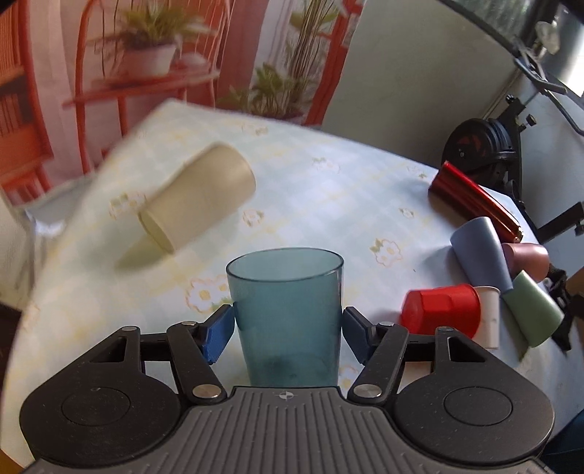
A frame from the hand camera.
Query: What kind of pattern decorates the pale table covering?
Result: A faint flower print
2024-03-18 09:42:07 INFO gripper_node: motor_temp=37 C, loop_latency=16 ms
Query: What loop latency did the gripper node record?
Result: 16 ms
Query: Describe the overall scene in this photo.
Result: A black gripper holds a teal, cup-like object over a pale table covering with a faint flower print. A cream object lies on its side to the left, and several red, blue, cream and green ones are grouped at the right. Red chairs, potted plants and exercise equipment can be seen in the background.
Query: Can you tell how much farther the camera is from the spot at pixel (120, 200) than from the spot at pixel (203, 184)? Round it.
Result: Just about 4 centimetres.
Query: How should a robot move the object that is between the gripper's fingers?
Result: Keep a gentle, steady grip on its sides and lift it straight up before moving it across.
Query: Can you tell how much farther the camera is from the spot at pixel (443, 310) than from the point at (287, 314)? Round it.
Result: Depth difference is 9 centimetres.
Query: Estimate the distance between the camera and the cream cup at (199, 202). Round it.
Result: Close to 22 centimetres.
